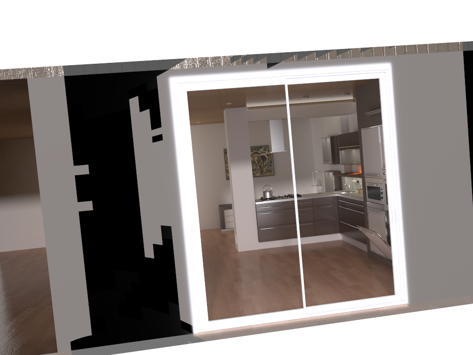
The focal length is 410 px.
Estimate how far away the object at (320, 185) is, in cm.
821.7
